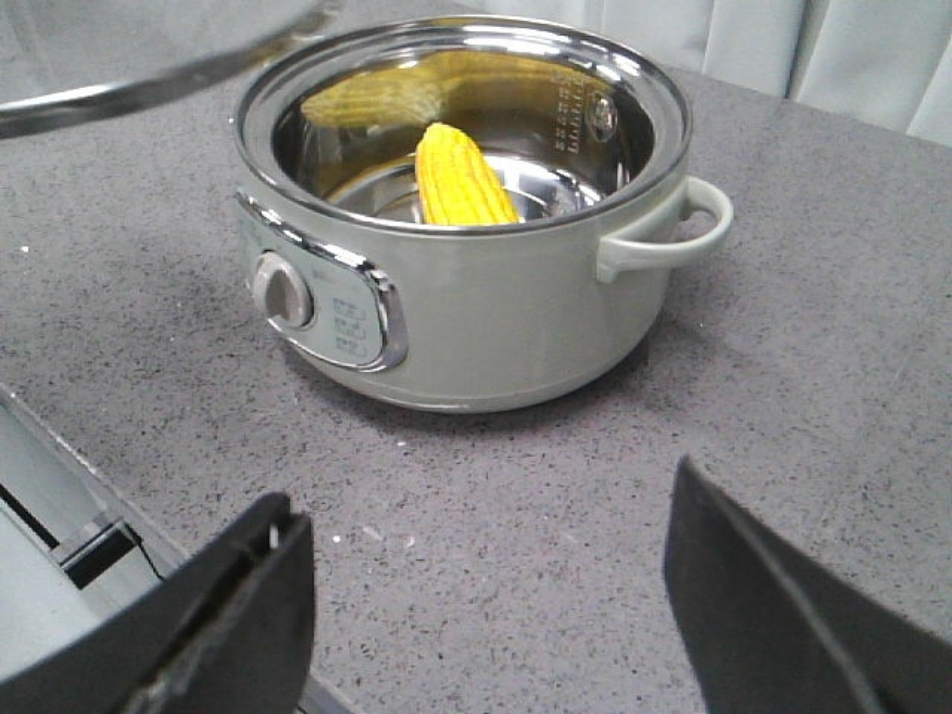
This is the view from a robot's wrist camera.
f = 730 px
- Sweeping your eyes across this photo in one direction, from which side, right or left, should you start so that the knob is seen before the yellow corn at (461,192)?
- left
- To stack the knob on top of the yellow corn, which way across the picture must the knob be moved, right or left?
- right
